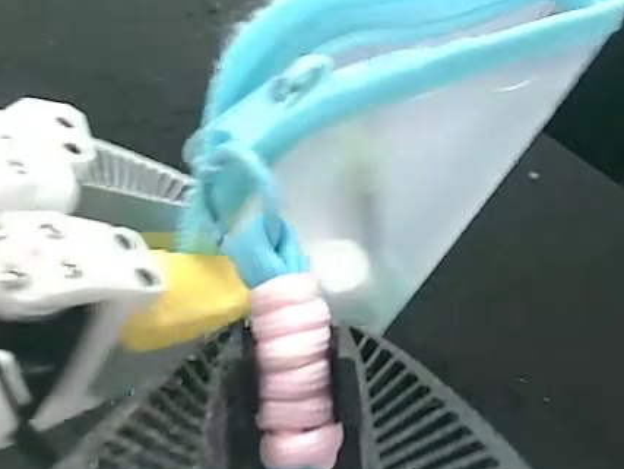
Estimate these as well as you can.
Q: I want to know how far the surface at (573, 247) is from the camera. Use millimetres. Number only.
A: 419
Q: Estimate the camera's range to the surface at (515, 234). Use millimetres. Number only.
A: 419
Q: Estimate the distance from the camera to the surface at (8, 358). Use millimetres. Number only.
A: 125
